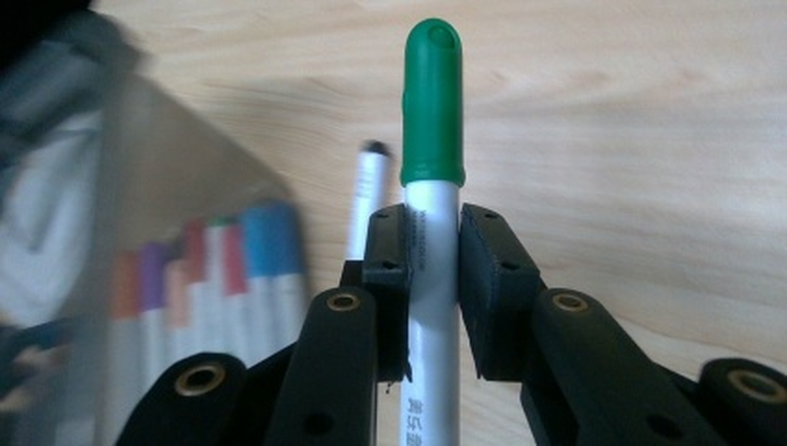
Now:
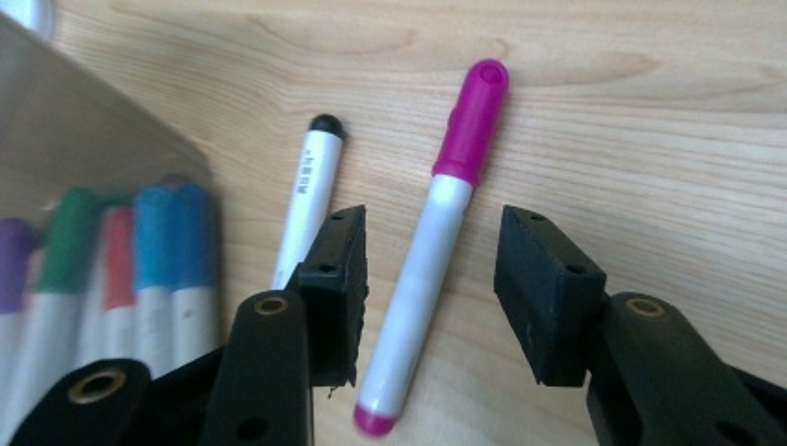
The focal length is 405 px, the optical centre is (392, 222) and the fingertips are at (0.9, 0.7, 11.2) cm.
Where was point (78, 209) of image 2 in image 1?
[200, 226]
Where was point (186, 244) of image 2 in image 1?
[281, 244]
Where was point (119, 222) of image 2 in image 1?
[229, 234]
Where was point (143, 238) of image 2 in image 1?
[248, 243]
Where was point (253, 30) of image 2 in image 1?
[312, 87]
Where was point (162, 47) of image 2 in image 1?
[244, 108]
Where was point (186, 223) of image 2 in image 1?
[277, 230]
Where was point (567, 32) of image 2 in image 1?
[543, 61]
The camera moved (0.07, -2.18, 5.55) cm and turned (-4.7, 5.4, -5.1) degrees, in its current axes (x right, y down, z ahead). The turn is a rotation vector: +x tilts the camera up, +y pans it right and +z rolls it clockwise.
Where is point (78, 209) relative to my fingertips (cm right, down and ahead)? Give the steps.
In image 1: (200, 226)
Lens distortion: small
With the camera's turn undone = (200, 226) rotated by (4.7, -5.4, 5.1) degrees = (152, 172)
Disparity in x = 152 - 78 = 74 px
Pixels from centre = 152 - 392 = -240 px
Depth = (focal length * move right - pixels from centre * move ahead) / disparity = (405 * 0.07 - (-240) * 5.55) / 74 = (28.35 - (-1332)) / 74 = 1360.35 / 74 = 18.4 cm
Right of the camera = (x - centre x) * depth / focal length = (78 - 392) * 18.4 / 405 = -14.3 cm
Down from the camera = (y - centre y) * depth / focal length = (209 - 222) * 18.4 / 405 = -0.6 cm
Offset = (right, down, depth) - fingertips = (-14.3, -0.6, 18.4) - (0.9, 0.7, 11.2) = (-15.2, -1.3, 7.2) cm
Would the fingertips close on that exact spot? no
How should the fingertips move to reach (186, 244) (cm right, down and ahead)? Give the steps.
In image 1: (281, 244)
Lens distortion: small
With the camera's turn undone = (281, 244) rotated by (4.7, -5.4, 5.1) degrees = (239, 199)
Disparity in x = 239 - 186 = 53 px
Pixels from centre = 239 - 392 = -153 px
Depth = (focal length * move right - pixels from centre * move ahead) / disparity = (405 * 0.07 - (-153) * 5.55) / 53 = (28.35 - (-849.15)) / 53 = 877.5 / 53 = 16.6 cm
Right of the camera = (x - centre x) * depth / focal length = (186 - 392) * 16.6 / 405 = -8.4 cm
Down from the camera = (y - centre y) * depth / focal length = (244 - 222) * 16.6 / 405 = 0.9 cm
Offset = (right, down, depth) - fingertips = (-8.4, 0.9, 16.6) - (0.9, 0.7, 11.2) = (-9.3, 0.2, 5.4) cm
Would the fingertips close on that exact spot? no
